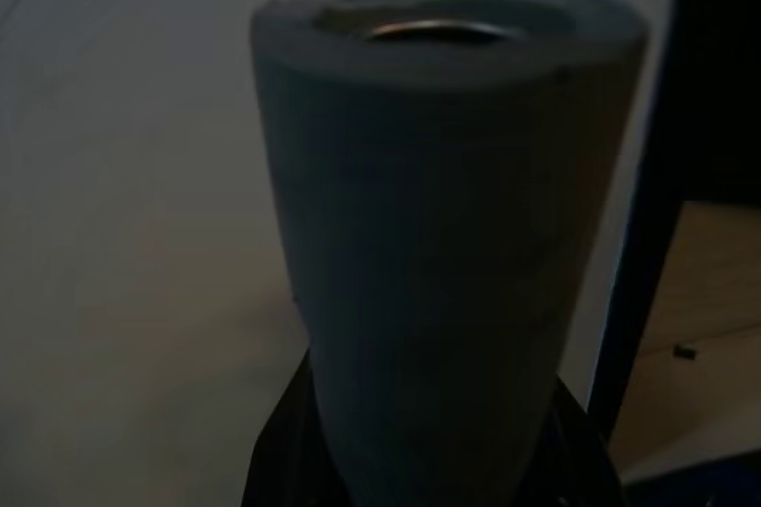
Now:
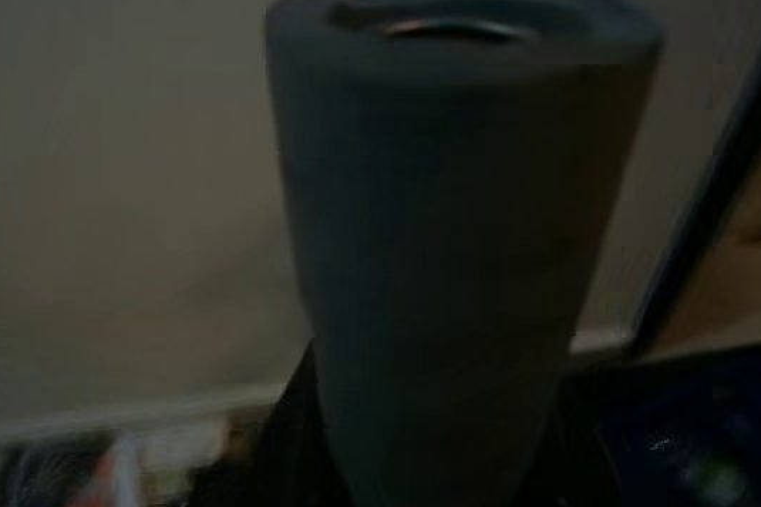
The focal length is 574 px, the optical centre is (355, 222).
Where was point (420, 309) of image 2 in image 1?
on the gripper
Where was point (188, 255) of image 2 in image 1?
[118, 453]
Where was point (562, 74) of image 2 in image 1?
on the gripper
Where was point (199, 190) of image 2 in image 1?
[123, 395]
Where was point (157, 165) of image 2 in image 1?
[78, 378]
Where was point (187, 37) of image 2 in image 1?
[96, 273]
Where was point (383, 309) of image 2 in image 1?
on the gripper
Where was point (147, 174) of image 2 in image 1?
[69, 387]
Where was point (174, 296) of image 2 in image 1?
[108, 492]
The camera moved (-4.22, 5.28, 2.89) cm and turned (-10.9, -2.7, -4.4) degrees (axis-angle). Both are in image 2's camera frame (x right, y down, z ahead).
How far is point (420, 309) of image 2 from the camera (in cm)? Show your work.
Same point in image 1: it moves with the camera, so can't triangulate
Estimated depth ≈ 6.1 cm
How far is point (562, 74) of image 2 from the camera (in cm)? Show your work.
Same point in image 1: it moves with the camera, so can't triangulate
Estimated depth ≈ 4.7 cm
